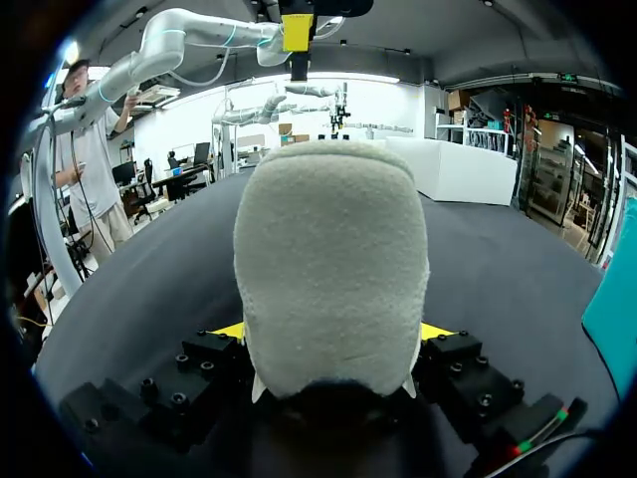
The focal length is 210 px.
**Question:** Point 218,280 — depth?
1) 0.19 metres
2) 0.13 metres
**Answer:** 1

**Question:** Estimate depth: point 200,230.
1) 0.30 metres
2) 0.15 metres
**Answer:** 1

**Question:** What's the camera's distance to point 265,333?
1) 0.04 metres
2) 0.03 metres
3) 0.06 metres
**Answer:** 3

